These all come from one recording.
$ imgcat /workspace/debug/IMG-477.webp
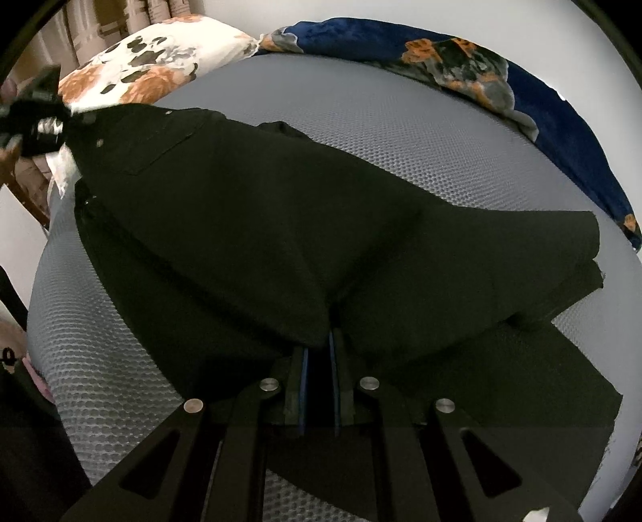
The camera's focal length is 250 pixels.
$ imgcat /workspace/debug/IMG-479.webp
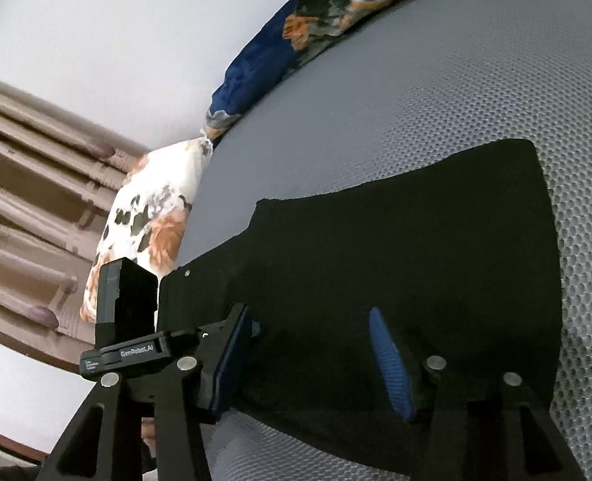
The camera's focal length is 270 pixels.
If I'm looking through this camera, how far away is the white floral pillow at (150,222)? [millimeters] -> 682
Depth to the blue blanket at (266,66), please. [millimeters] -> 472
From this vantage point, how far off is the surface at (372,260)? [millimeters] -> 194
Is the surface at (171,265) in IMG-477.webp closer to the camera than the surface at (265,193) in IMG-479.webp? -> yes
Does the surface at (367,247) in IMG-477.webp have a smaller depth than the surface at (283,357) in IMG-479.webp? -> yes
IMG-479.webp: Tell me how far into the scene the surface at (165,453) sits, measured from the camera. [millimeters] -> 44
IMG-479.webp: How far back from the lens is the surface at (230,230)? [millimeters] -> 442
